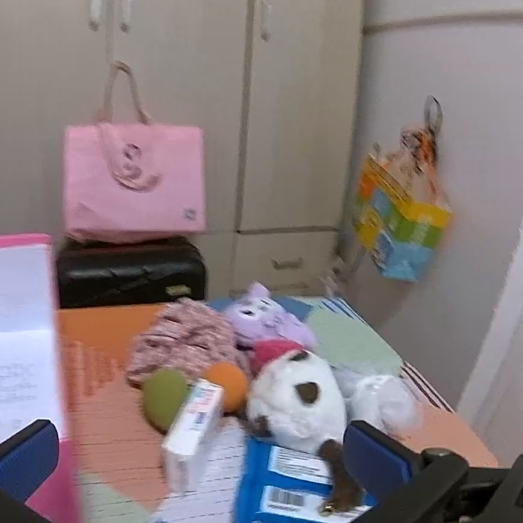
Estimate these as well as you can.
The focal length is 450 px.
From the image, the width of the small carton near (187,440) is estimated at 2.8cm.
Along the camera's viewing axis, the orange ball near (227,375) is 36.6cm out.
